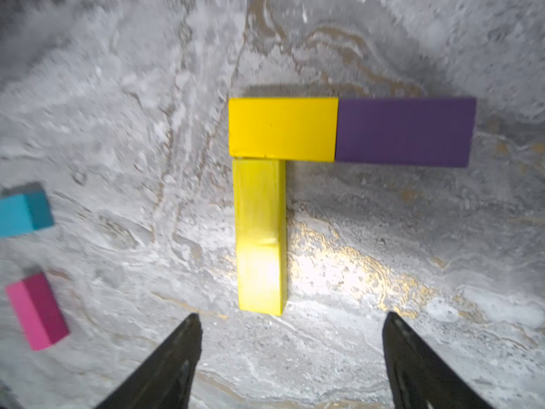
Across and up/down, how far is the purple block at <404, 131> from where the TCP is pointing in cm?
Answer: Roughly 5.2 cm to the right and 6.1 cm up.
Across and up/down, how far is the long yellow block at <259, 238> from where the TCP is pointing in cm?
Answer: Roughly 2.2 cm to the left and 0.1 cm up.
Across and up/down, how far is the short yellow block at <281, 127> from where the TCP is pointing in cm?
Answer: Roughly 0.8 cm to the left and 5.9 cm up.
